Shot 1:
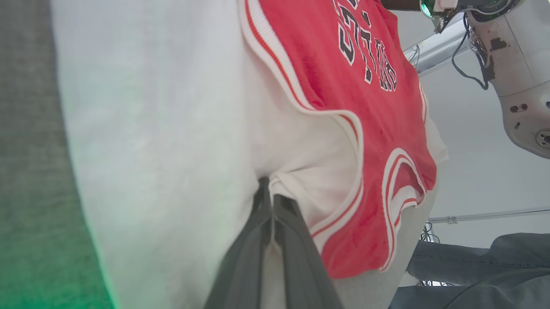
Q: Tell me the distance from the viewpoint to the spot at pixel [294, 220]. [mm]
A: ~76 millimeters
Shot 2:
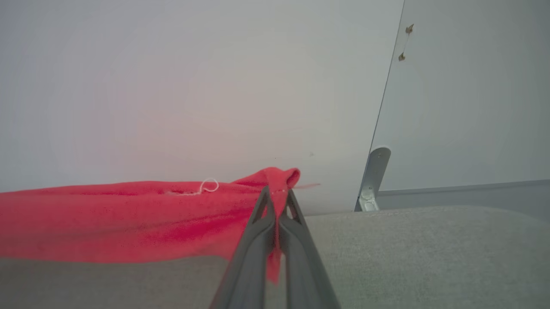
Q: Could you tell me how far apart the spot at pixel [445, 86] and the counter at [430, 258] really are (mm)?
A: ~278 millimeters
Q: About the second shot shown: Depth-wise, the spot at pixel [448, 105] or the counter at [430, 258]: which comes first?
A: the counter at [430, 258]
